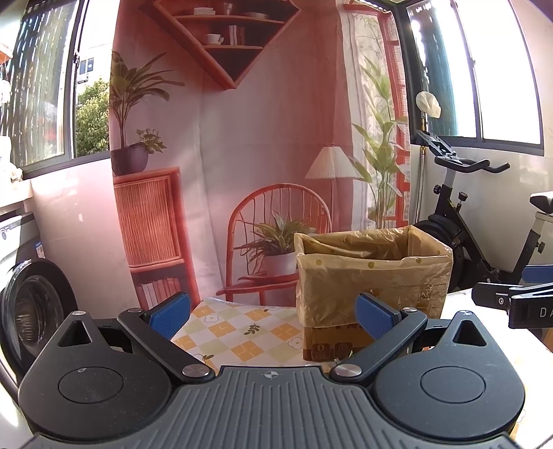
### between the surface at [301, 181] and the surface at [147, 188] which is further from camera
surface at [301, 181]

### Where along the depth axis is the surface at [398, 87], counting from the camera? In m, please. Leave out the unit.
0.966

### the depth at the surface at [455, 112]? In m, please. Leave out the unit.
1.307

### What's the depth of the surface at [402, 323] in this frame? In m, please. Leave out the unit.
0.084

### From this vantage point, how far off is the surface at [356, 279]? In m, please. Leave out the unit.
0.419

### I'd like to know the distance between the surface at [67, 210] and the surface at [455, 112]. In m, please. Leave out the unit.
2.347

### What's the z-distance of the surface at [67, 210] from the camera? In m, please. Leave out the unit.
0.879

